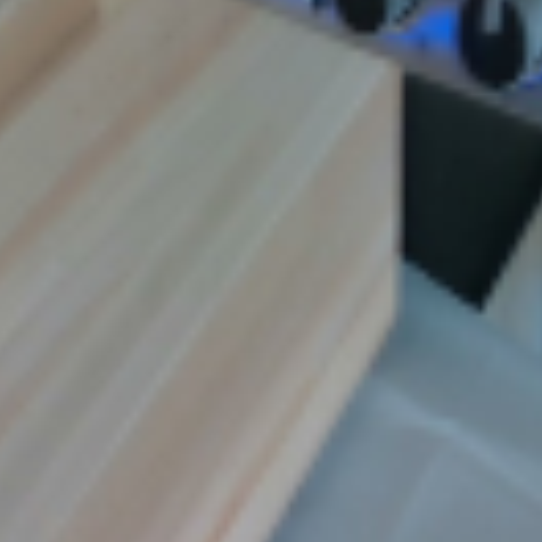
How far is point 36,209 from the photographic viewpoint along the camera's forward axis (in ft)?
1.52

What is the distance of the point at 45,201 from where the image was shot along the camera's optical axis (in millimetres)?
467

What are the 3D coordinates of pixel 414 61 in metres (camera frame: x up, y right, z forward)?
(0.067, 0.061, 0.434)

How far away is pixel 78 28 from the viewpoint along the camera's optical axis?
0.46 meters

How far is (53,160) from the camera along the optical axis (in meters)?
0.46

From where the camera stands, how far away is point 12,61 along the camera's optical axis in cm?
42.7

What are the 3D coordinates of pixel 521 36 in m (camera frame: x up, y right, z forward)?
(0.065, 0.092, 0.383)

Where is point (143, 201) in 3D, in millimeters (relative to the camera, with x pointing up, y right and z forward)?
(27, -67, 529)

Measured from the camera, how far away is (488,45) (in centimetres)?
39.2

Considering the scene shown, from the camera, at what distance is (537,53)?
0.39 m

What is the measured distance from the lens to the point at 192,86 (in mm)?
541

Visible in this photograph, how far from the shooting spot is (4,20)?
417 millimetres
